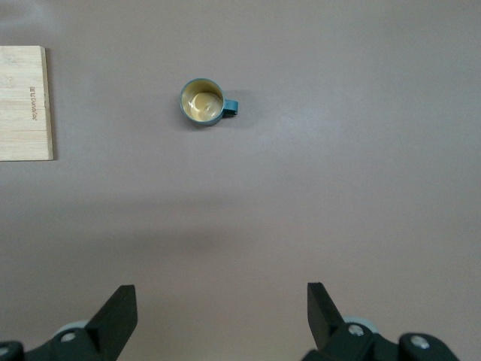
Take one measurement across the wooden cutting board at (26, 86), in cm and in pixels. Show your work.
Real size ≈ 23.8 cm
Edge pixels: (26, 46), (26, 159)
Size in the image = 159 − 46 = 113 px
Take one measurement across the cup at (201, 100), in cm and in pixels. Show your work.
Real size ≈ 9.5 cm
Edge pixels: (184, 85), (221, 117)
Size in the image = √((221 − 184)² + (117 − 85)²) = 49 px
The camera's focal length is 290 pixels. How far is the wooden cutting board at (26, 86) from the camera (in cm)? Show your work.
Distance from the camera = focal length × real size ÷ size in the image = 290 × 23.8 ÷ 113 = 61.1 cm
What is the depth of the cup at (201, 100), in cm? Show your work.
Distance from the camera = focal length × real size ÷ size in the image = 290 × 9.5 ÷ 49 = 56.2 cm
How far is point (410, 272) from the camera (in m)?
0.656
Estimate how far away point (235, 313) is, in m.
0.667
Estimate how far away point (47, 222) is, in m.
0.653
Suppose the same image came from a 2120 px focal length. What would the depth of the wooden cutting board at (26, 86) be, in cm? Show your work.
Distance from the camera = focal length × real size ÷ size in the image = 2120 × 23.8 ÷ 113 = 446.5 cm
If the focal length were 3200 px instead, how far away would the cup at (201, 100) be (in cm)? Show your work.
Distance from the camera = focal length × real size ÷ size in the image = 3200 × 9.5 ÷ 49 = 620.4 cm
